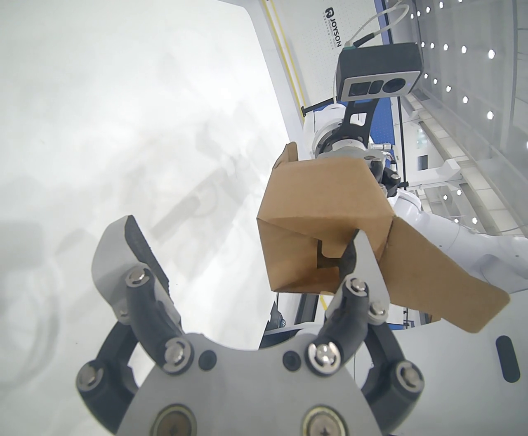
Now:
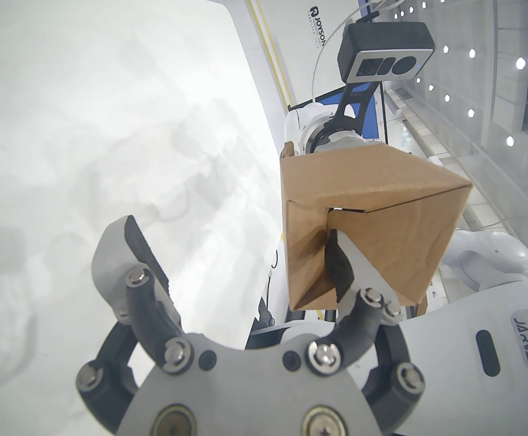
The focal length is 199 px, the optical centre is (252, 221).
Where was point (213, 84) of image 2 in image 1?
[233, 86]
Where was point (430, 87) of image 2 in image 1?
[448, 88]
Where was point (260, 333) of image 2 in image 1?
[273, 334]
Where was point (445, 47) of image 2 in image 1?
[463, 47]
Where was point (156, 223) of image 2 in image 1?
[180, 222]
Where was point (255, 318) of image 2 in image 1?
[268, 319]
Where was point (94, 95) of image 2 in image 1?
[126, 97]
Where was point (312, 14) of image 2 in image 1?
[328, 15]
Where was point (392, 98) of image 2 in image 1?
[408, 99]
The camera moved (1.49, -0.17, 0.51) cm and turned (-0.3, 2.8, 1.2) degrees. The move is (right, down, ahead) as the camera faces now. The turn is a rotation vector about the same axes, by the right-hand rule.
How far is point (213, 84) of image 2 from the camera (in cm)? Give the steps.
In image 1: (233, 86)
Lens distortion: small
Corrected for the turn = (233, 86) rotated by (0.3, -2.8, -1.2) degrees = (220, 84)
Shift in x = 220 − 213 = 7 px, too small to triangulate
Depth ≈ 38.5 cm
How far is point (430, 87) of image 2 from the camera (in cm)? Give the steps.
In image 1: (448, 88)
Lens distortion: too large to triangulate
Depth ≈ 464.9 cm
